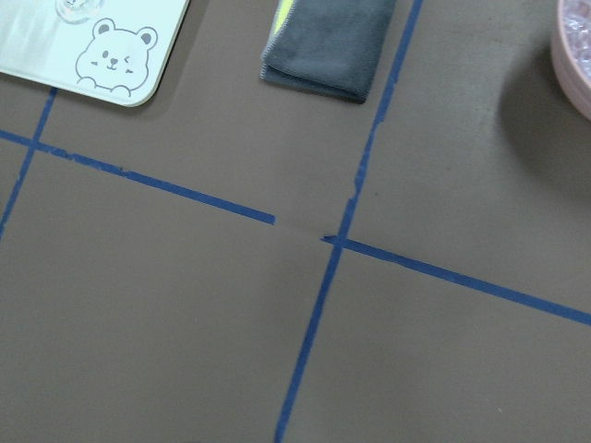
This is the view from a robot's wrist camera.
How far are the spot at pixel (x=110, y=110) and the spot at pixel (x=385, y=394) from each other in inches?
17.4 inches.
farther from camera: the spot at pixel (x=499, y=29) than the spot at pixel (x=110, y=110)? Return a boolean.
False
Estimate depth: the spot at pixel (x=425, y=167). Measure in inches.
16.8 inches.
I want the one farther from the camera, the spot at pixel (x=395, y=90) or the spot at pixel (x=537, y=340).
The spot at pixel (x=395, y=90).
